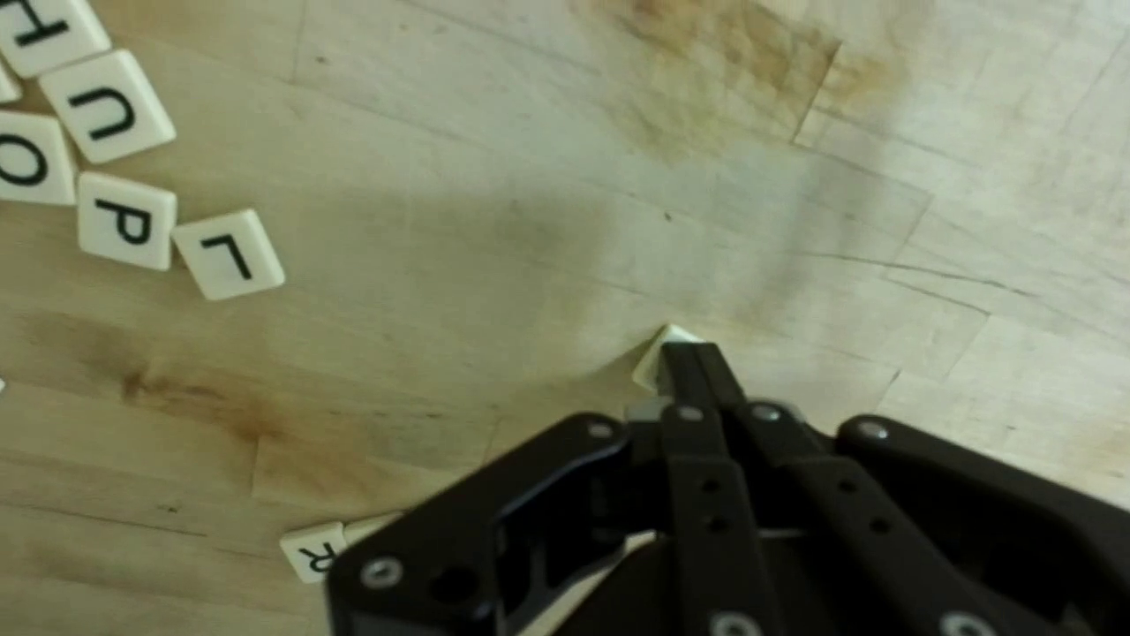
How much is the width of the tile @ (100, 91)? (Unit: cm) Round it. Maybe 2 cm.
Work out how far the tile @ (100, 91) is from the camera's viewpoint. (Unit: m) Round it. 0.13 m or so.
